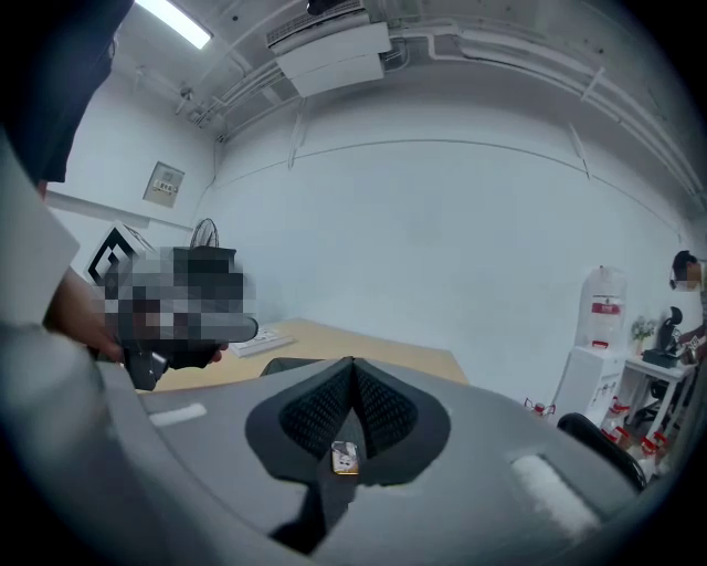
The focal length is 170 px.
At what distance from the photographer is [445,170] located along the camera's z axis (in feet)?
2.837

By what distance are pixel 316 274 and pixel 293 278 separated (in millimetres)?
201

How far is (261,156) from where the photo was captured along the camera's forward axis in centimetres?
144.5

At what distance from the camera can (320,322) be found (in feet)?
3.537

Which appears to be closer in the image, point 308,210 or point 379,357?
point 379,357

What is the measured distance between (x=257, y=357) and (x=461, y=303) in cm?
97.1

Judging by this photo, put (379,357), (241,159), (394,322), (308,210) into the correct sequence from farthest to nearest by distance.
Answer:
(241,159), (308,210), (394,322), (379,357)

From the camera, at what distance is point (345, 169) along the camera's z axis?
3.574 ft

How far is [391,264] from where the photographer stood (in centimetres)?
94.9

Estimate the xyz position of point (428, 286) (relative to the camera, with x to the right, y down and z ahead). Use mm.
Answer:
(399, 50, 874)

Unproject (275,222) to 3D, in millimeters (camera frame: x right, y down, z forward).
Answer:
(-659, -455, 1271)

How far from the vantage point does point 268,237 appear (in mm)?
1285

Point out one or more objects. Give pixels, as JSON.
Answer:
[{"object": "badge", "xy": [345, 457]}]

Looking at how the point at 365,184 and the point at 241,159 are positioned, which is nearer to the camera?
the point at 365,184

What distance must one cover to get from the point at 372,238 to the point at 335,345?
2.102 feet

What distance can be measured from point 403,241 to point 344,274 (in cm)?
41.2

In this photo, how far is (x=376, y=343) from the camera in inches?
33.61

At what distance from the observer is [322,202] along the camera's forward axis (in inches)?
44.55
